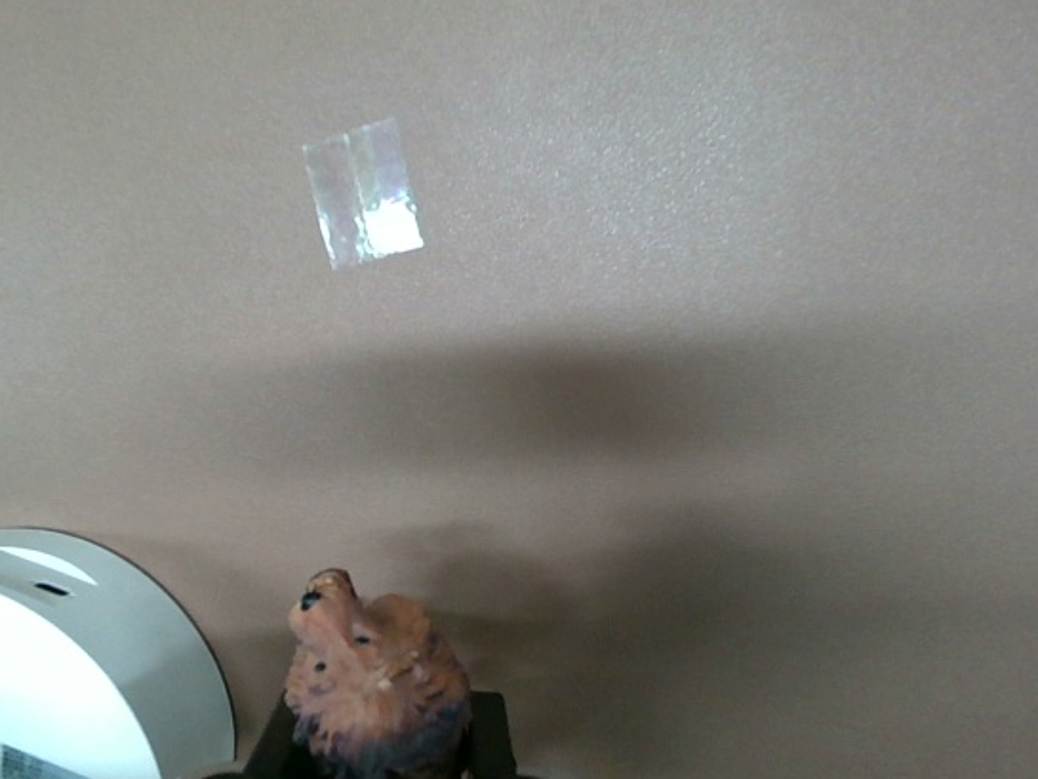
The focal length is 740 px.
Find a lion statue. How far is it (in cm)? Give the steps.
Position in the image: (378, 722)
Endpoints: (294, 736), (463, 736)
Size in pixels = 463 - 294 = 169 px
Physical size ~ 3.2 cm
Depth = focal length * physical size / size in pixels = 740 * 3.2 / 169 = 14.0 cm
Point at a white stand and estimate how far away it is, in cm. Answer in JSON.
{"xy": [33, 705], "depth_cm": 18.0}
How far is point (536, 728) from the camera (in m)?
0.193
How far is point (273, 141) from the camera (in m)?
0.173
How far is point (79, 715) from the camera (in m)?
0.178
